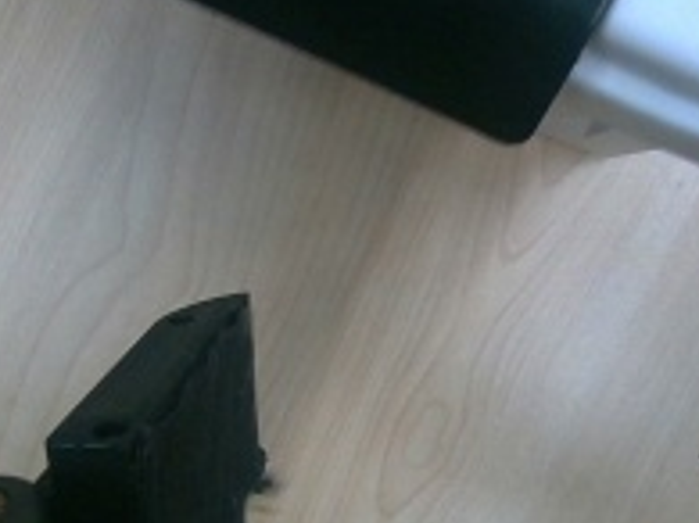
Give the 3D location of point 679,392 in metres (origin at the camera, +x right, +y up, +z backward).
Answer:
(0.113, -0.045, -0.254)

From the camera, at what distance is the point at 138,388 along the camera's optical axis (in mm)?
79

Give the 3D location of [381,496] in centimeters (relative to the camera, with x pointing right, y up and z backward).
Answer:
(1.2, -8.2, -26.5)

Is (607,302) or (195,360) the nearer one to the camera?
(195,360)

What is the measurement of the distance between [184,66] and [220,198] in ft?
0.144

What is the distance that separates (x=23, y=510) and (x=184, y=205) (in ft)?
0.669

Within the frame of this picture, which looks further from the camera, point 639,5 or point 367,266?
point 367,266

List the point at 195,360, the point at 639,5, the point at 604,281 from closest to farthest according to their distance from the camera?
1. the point at 195,360
2. the point at 639,5
3. the point at 604,281

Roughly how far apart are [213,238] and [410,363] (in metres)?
0.078

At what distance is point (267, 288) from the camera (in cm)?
26.5

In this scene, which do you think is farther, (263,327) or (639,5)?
(263,327)

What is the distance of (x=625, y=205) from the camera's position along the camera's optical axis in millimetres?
253

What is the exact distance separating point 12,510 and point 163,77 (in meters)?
0.215

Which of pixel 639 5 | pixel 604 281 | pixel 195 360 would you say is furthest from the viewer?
pixel 604 281

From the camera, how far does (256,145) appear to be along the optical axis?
0.864 feet

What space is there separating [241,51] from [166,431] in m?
0.207

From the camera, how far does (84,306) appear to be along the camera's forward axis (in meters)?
0.271

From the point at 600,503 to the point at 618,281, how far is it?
78mm

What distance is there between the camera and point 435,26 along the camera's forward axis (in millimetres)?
119

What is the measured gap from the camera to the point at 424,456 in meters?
0.263

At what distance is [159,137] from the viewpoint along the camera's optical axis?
266 mm

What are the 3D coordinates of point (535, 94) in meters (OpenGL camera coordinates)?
(0.029, 0.026, -0.120)

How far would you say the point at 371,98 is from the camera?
25.9 centimetres
